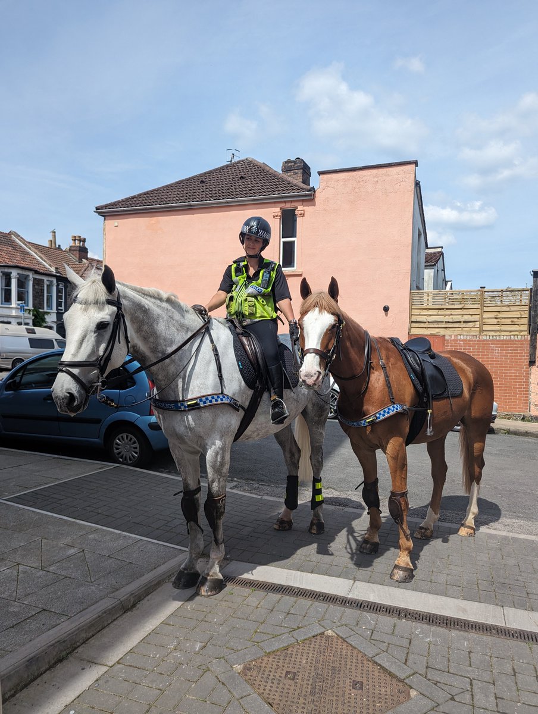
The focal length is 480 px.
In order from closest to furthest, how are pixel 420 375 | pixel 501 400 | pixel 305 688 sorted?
1. pixel 305 688
2. pixel 420 375
3. pixel 501 400

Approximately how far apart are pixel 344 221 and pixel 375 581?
15.0 m

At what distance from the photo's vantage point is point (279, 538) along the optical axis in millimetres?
4941

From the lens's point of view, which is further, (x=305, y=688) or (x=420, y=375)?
(x=420, y=375)

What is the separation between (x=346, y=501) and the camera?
250 inches

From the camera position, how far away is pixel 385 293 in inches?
668

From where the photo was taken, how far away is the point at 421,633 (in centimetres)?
331

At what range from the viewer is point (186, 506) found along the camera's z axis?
4016 millimetres

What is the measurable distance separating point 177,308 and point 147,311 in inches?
12.2

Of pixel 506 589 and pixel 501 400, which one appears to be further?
pixel 501 400

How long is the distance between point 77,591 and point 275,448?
6.32m

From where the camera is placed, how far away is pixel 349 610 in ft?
11.8

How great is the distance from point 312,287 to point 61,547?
14504 mm

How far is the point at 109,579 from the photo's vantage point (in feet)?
12.7

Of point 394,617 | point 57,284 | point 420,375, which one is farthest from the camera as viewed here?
point 57,284

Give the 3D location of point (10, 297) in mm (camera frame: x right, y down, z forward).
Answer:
(-18957, -4385, 35469)

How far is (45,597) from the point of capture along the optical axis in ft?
11.7

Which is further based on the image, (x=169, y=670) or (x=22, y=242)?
(x=22, y=242)

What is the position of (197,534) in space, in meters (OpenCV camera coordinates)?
(-0.60, 1.47, 4.02)

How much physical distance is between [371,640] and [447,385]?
97.5 inches

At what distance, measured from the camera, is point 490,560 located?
4.51m

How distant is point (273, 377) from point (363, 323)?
13.7m

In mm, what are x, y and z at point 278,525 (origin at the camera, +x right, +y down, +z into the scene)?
(98, 1791, 5137)
